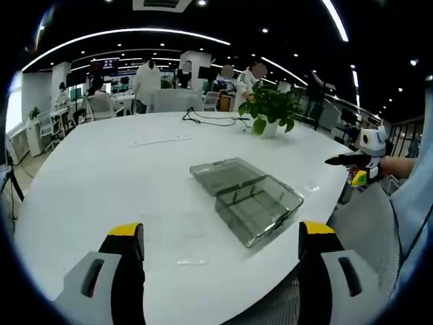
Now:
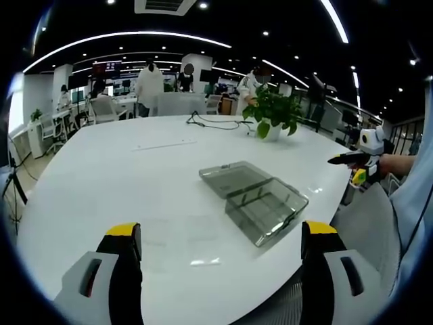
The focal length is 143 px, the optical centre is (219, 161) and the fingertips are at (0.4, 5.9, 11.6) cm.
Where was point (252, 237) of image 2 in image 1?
[242, 237]
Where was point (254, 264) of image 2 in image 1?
[244, 265]
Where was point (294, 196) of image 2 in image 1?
[288, 194]
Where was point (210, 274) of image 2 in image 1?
[200, 274]
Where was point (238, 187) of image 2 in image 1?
[229, 184]
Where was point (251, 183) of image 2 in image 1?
[243, 181]
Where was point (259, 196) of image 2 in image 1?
[251, 194]
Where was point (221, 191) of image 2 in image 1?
[211, 188]
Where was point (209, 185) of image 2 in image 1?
[199, 182]
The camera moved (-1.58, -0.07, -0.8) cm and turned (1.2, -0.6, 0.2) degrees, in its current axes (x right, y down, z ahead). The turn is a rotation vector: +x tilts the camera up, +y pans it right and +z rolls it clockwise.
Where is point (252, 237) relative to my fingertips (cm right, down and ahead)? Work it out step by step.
In image 1: (242, 237)
Lens distortion: too large to triangulate
Depth ≈ 22.4 cm
Right of the camera ≈ 5.8 cm
Down from the camera ≈ 13.4 cm
Offset = (right, down, depth) − fingertips = (5.8, 13.4, 22.4) − (0.4, 5.9, 11.6) = (5.4, 7.5, 10.8) cm
Is that point where the fingertips would close? no
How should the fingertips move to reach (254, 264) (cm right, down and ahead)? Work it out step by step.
In image 1: (244, 265)
Lens distortion: too large to triangulate
Depth ≈ 18.5 cm
Right of the camera ≈ 5.7 cm
Down from the camera ≈ 16.8 cm
Offset = (right, down, depth) − fingertips = (5.7, 16.8, 18.5) − (0.4, 5.9, 11.6) = (5.3, 10.9, 6.9) cm
Is that point where the fingertips would close? no
